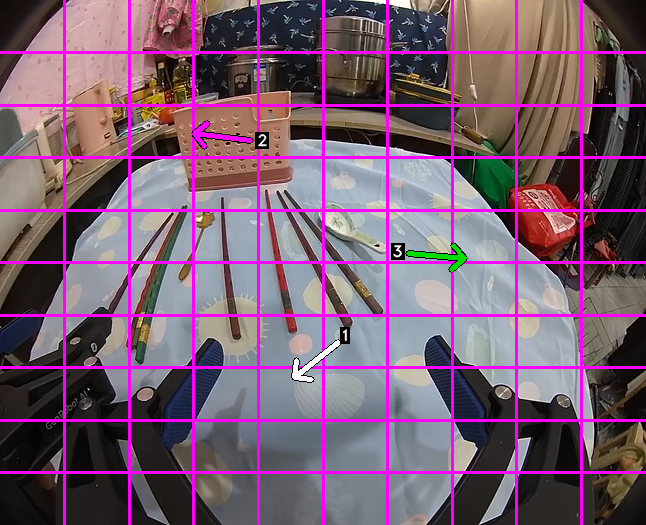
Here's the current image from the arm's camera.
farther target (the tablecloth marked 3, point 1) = the tablecloth marked 3
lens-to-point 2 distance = 30.3 cm
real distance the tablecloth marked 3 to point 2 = 41.4 cm
